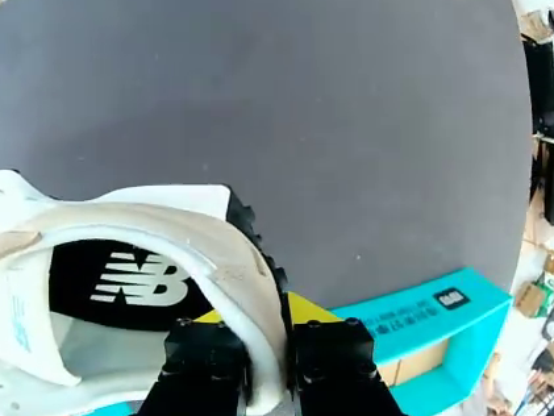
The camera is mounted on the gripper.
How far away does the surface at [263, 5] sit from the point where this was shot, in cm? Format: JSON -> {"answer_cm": 30.3}
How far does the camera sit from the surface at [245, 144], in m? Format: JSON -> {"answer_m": 0.352}
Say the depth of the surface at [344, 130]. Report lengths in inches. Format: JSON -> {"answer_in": 14.4}
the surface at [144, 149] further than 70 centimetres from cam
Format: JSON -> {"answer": false}
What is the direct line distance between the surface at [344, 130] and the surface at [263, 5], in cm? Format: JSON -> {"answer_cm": 20.8}
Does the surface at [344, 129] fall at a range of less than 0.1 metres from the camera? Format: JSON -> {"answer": false}
